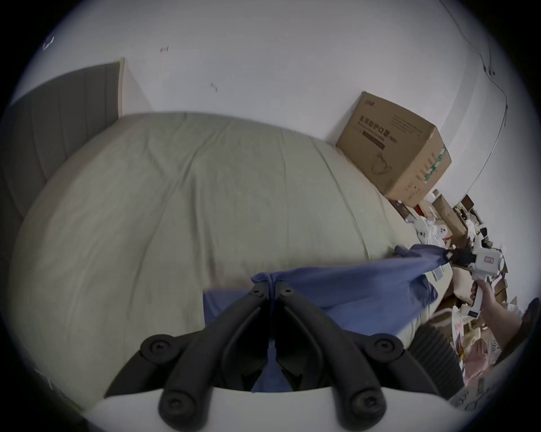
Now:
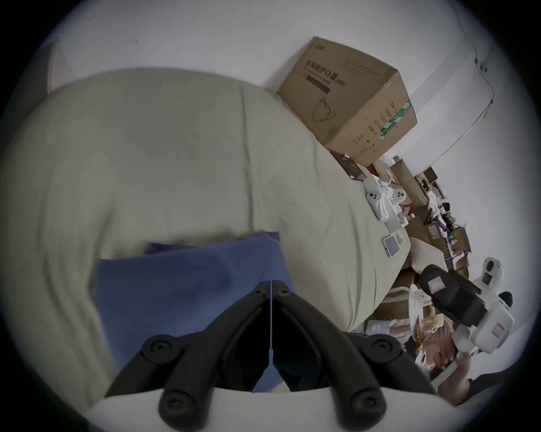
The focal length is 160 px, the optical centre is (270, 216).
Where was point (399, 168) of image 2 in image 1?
[439, 203]
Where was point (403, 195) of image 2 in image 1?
[445, 230]
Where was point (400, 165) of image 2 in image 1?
[440, 201]
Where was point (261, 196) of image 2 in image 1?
[366, 241]
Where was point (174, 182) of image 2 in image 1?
[323, 232]
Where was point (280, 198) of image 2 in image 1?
[374, 242]
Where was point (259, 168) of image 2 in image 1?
[359, 222]
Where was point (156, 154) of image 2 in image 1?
[302, 210]
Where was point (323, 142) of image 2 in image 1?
[383, 192]
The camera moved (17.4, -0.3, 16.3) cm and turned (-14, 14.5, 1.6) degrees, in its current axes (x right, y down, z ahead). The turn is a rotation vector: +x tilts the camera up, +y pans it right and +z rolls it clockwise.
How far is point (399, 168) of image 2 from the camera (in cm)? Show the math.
In image 1: (439, 203)
Lens distortion: too large to triangulate
Estimated depth ≈ 117.6 cm
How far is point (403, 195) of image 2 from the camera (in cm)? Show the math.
In image 1: (445, 230)
Lens distortion: too large to triangulate
Estimated depth ≈ 60.3 cm
